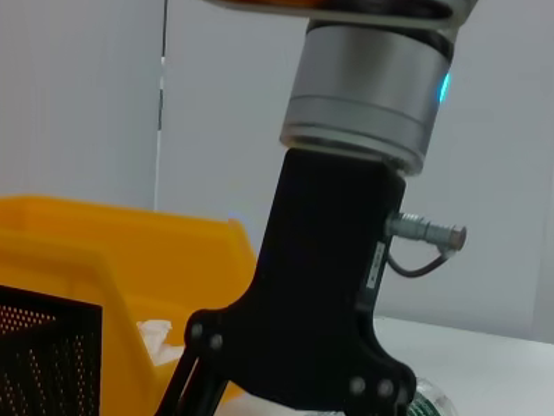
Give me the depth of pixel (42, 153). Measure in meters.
0.730m.
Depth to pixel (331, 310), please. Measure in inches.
10.8in, roughly.
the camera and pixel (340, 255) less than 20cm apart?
No
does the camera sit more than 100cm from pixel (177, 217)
No
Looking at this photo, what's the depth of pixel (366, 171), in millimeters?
Roughly 275mm.
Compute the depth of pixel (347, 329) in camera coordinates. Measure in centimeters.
It's about 27.4cm away.
